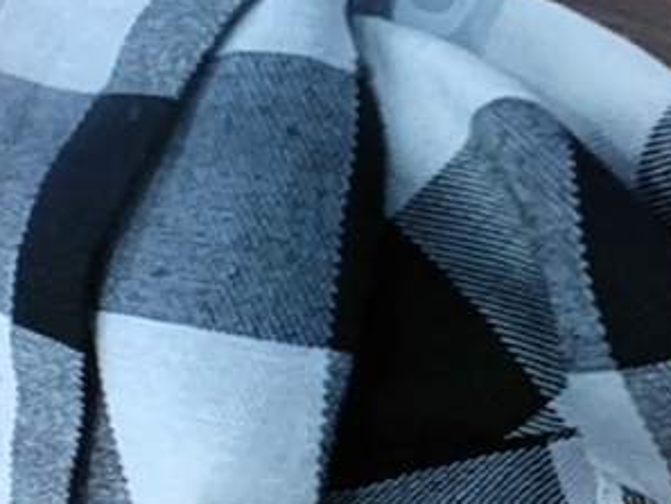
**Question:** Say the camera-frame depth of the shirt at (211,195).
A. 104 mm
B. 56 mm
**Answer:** A

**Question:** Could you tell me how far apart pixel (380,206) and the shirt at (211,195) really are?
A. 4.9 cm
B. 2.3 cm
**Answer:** B

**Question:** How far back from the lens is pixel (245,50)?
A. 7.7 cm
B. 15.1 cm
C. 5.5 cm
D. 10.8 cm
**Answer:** D

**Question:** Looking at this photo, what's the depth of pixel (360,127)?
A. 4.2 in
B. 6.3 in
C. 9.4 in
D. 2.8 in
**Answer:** A

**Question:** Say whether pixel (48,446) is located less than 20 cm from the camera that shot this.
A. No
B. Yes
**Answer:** B

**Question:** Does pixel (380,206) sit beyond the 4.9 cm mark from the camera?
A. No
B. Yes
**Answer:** B

